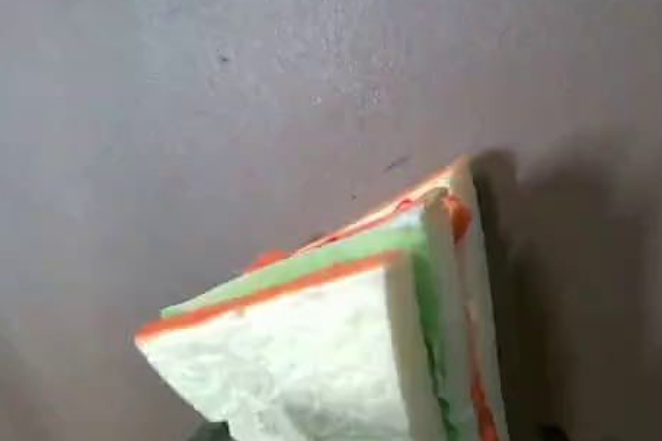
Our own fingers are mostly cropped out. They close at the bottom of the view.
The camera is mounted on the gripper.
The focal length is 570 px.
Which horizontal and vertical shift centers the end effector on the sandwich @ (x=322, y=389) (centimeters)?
Left 1.5 cm, then up 1.9 cm
